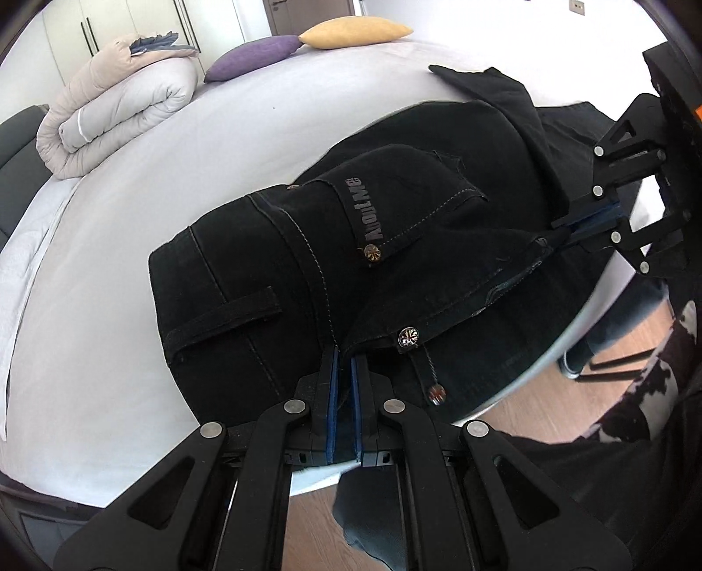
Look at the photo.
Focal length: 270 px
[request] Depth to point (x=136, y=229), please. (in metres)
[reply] 0.278 metres.
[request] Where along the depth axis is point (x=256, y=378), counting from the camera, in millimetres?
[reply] 128 millimetres.
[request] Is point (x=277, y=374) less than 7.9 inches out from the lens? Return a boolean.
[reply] True
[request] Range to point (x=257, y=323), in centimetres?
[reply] 14.0 centimetres.
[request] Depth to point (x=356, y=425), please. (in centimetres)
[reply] 7.7 centimetres.
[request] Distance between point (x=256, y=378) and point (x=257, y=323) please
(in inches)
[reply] 1.2 inches.
